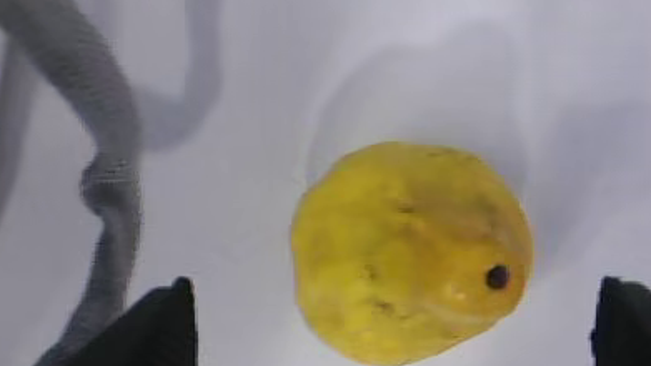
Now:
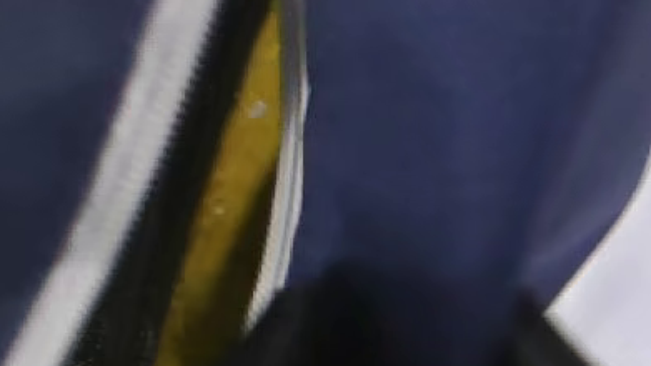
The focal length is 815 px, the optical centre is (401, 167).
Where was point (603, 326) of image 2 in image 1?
out of view
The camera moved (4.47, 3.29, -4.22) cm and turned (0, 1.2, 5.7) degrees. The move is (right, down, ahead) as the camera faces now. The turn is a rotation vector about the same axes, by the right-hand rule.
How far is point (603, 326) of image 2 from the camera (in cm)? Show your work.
Same point in image 1: out of view, so can't triangulate
Depth ≈ 31.7 cm
